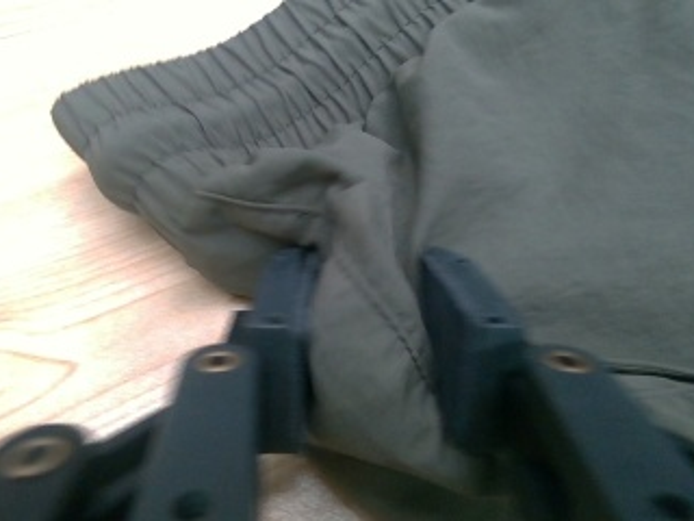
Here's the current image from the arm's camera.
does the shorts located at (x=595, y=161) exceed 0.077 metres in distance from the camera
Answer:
yes
